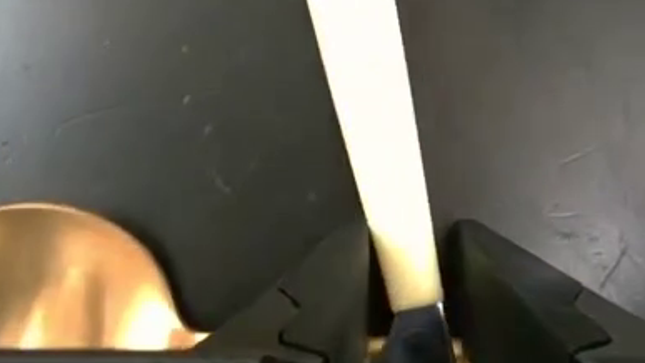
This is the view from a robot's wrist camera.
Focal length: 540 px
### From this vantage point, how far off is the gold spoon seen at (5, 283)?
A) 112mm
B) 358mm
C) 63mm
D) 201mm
A

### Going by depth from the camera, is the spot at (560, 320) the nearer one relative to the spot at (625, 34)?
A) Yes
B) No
A

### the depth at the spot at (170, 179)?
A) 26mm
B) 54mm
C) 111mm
C

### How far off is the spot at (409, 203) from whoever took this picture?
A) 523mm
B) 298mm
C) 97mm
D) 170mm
C

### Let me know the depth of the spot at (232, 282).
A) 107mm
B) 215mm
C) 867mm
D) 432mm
A

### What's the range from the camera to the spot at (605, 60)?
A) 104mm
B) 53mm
A

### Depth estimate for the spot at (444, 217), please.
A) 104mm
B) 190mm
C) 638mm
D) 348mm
A

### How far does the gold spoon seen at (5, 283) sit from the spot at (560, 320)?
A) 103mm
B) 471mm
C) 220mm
A

